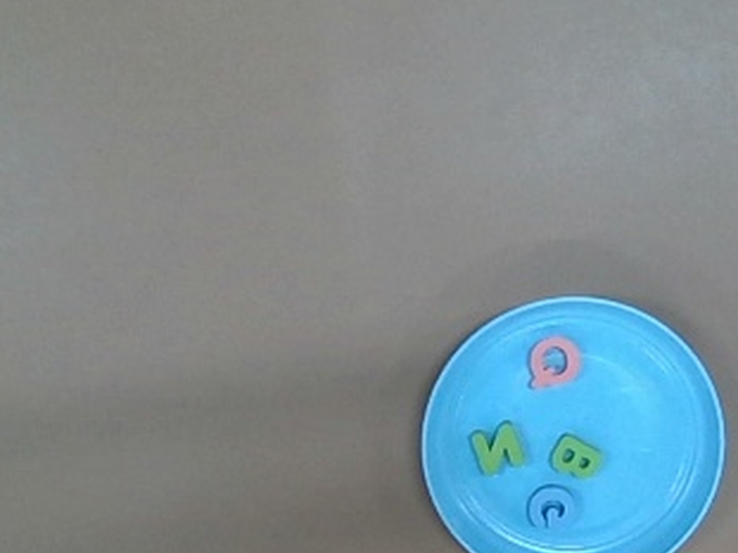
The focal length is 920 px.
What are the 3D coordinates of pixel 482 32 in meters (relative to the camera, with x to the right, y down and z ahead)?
(0.073, -0.153, 0.596)

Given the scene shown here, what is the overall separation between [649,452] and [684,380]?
54mm

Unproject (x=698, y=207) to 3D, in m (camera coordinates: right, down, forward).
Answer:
(0.213, -0.045, 0.583)

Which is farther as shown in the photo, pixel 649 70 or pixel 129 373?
pixel 129 373

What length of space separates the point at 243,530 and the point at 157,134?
0.27 m

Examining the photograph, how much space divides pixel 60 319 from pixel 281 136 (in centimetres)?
19.7

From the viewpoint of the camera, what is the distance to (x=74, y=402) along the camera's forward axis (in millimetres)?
655

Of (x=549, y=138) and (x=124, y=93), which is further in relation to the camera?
(x=124, y=93)

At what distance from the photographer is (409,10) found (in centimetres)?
60.2

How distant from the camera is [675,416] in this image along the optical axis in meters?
0.59

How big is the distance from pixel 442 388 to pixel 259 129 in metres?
0.21

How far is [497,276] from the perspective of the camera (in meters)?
0.61

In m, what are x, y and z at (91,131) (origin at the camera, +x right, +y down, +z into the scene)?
(-0.179, -0.092, 0.639)

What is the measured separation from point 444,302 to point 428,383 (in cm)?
5.6

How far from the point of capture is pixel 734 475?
59.0cm

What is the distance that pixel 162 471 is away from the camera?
65.0 centimetres

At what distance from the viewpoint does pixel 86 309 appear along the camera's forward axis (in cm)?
64.9

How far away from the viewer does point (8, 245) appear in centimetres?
65.3

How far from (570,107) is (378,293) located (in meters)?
0.17

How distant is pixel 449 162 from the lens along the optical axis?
60.5 centimetres
